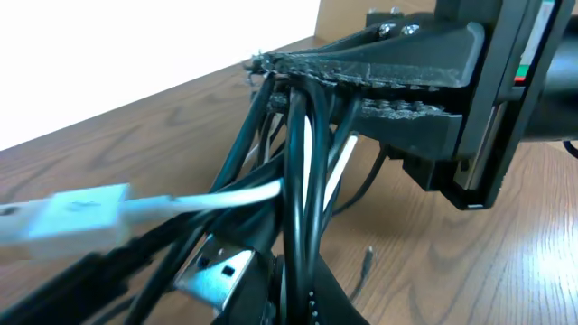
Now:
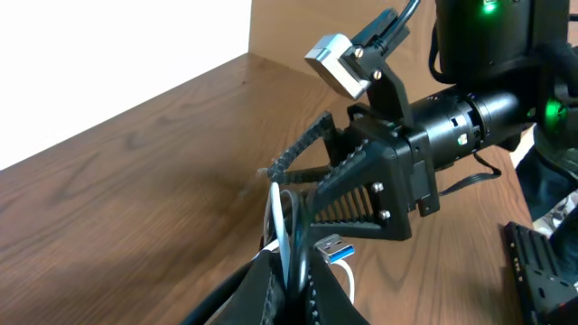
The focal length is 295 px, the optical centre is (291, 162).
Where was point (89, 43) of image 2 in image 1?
[146, 14]
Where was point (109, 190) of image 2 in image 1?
[143, 163]
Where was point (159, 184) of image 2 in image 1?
[191, 164]
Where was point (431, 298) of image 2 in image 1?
out of view
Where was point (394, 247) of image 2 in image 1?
[435, 282]
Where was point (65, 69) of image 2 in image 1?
[121, 39]
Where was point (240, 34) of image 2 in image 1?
[307, 15]
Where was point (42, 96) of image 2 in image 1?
[98, 63]
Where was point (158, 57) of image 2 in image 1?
[215, 33]
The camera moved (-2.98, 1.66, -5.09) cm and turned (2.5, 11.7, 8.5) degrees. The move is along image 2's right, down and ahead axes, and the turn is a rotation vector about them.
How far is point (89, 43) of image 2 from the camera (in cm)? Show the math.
In image 1: (146, 14)
Lens distortion: small
With the camera's turn undone = (146, 14) rotated by (-2.5, -11.7, -8.5) degrees = (43, 40)
Disparity in x = 43 - 89 = -46 px
Pixels from centre = 43 - 291 = -248 px
Depth = (focal length × move right - pixels from centre × move ahead) / disparity = (295 × (-2.98) - (-248) × (-5.09)) / (-46) = (-879.1 - 1262.32) / (-46) = -2141.42 / (-46) = 46.6 cm
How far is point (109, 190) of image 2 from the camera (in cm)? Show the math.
In image 1: (143, 163)
Lens distortion: small
With the camera's turn undone = (143, 163) rotated by (-2.5, -11.7, -8.5) degrees = (60, 207)
Disparity in x = 60 - 109 = -49 px
Pixels from centre = 60 - 291 = -231 px
Depth = (focal length × move right - pixels from centre × move ahead) / disparity = (295 × (-2.98) - (-231) × (-5.09)) / (-49) = (-879.1 - 1175.79) / (-49) = -2054.89 / (-49) = 41.9 cm
